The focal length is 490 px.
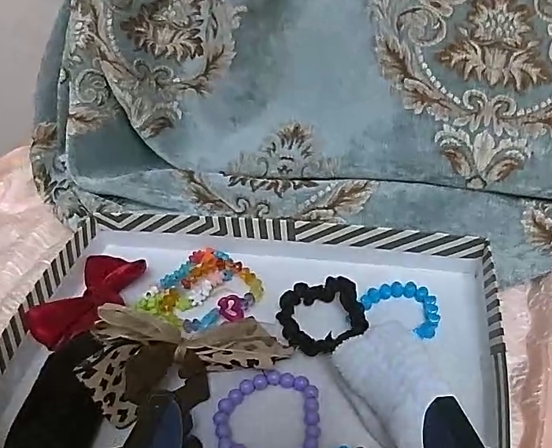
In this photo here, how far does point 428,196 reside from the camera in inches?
15.68

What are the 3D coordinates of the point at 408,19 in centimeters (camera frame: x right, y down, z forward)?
(10.8, -17.5, 37.2)

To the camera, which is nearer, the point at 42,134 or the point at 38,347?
the point at 38,347

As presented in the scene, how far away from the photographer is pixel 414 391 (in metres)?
0.235

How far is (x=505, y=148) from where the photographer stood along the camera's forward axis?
37.7 centimetres

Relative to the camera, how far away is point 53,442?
23.6 cm

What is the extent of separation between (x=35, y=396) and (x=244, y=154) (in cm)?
28.5

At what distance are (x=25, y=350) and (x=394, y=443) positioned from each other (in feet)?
0.873

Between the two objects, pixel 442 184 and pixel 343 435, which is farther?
pixel 442 184

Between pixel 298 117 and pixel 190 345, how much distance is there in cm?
23.5

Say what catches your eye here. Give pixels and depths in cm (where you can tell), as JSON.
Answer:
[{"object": "purple bead bracelet", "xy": [220, 422]}, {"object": "leopard-print bow", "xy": [164, 354], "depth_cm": 27.7}, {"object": "red bow", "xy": [87, 303], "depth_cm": 33.3}, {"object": "black scrunchie", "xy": [290, 311], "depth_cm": 33.1}, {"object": "striped-rim tray", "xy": [290, 229], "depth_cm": 37.1}, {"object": "pale fluffy scrunchie", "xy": [393, 371], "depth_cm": 24.9}]

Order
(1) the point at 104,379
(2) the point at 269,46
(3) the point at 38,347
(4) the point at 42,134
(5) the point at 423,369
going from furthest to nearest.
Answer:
(4) the point at 42,134 > (2) the point at 269,46 > (3) the point at 38,347 > (1) the point at 104,379 > (5) the point at 423,369

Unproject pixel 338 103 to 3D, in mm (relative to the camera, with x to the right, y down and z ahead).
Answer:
(54, -106, 415)

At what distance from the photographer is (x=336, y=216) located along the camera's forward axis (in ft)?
1.342

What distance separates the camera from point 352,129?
1.353 feet

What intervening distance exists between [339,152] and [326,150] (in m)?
0.012

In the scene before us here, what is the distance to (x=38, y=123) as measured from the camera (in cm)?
47.8

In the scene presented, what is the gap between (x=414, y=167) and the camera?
398 mm
